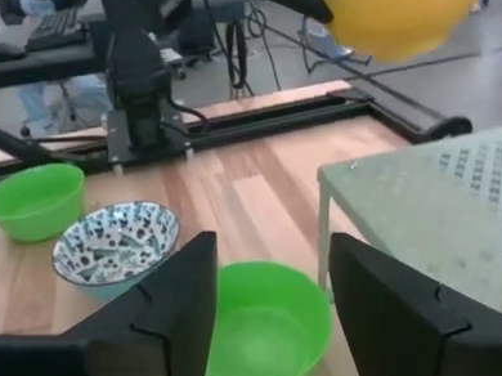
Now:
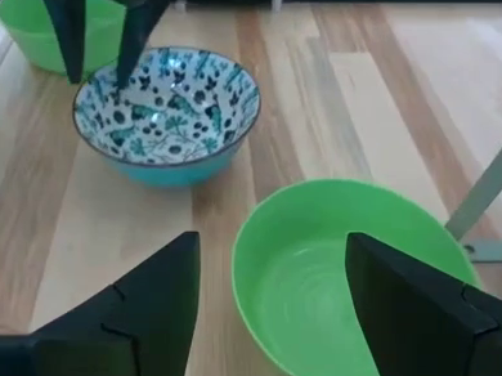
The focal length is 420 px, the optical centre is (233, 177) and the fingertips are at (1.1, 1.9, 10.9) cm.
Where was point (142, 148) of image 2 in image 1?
[104, 278]
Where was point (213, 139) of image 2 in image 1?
[155, 261]
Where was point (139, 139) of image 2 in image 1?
[102, 273]
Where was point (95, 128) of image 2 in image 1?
[69, 270]
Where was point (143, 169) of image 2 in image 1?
[107, 287]
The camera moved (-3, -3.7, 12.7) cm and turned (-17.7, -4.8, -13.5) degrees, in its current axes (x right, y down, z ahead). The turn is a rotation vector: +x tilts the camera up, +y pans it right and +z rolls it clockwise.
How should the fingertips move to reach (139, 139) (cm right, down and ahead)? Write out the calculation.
Match in image 1: (102, 273)
Lens distortion: small
Without the rotation = (102, 273) rotated by (17.7, 4.8, 13.5) degrees = (138, 114)
Parallax in y = 114 − 139 = -25 px
Pixels from centre = 114 − 177 = -63 px
Depth = (focal length × move down − pixels from centre × move ahead) ÷ parallax = (420 × (-3.7) − (-63) × 12.7) ÷ (-25) = (-1554 − (-800.1)) ÷ (-25) = -753.9 ÷ (-25) = 30.2 cm
Right of the camera = (x − centre x) × depth ÷ focal length = (139 − 233) × 30.2 ÷ 420 = -6.8 cm
Down from the camera = (y − centre y) × depth ÷ focal length = (139 − 177) × 30.2 ÷ 420 = -2.7 cm
Offset = (right, down, depth) − fingertips = (-6.8, -2.7, 30.2) − (1.1, 1.9, 10.9) = (-7.9, -4.6, 19.3) cm
Is that point where the fingertips would close? no
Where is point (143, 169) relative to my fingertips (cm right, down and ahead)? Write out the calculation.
Match in image 1: (107, 287)
Lens distortion: small
Without the rotation = (107, 287) rotated by (17.7, 4.8, 13.5) degrees = (141, 128)
Parallax in y = 128 − 169 = -41 px
Pixels from centre = 128 − 177 = -49 px
Depth = (focal length × move down − pixels from centre × move ahead) ÷ parallax = (420 × (-3.7) − (-49) × 12.7) ÷ (-41) = (-1554 − (-622.3)) ÷ (-41) = -931.7 ÷ (-41) = 22.7 cm
Right of the camera = (x − centre x) × depth ÷ focal length = (143 − 233) × 22.7 ÷ 420 = -4.9 cm
Down from the camera = (y − centre y) × depth ÷ focal length = (169 − 177) × 22.7 ÷ 420 = -0.4 cm
Offset = (right, down, depth) − fingertips = (-4.9, -0.4, 22.7) − (1.1, 1.9, 10.9) = (-6.0, -2.3, 11.8) cm
Is that point where the fingertips would close? no
